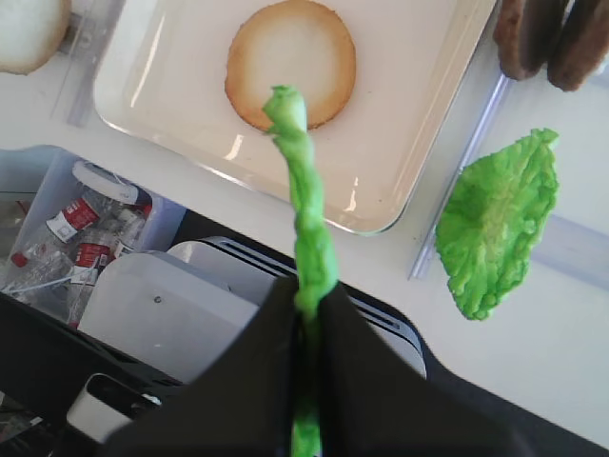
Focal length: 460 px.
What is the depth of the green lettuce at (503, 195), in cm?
26.9
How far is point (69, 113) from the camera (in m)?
0.391
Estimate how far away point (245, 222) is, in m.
0.364
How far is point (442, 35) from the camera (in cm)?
33.0
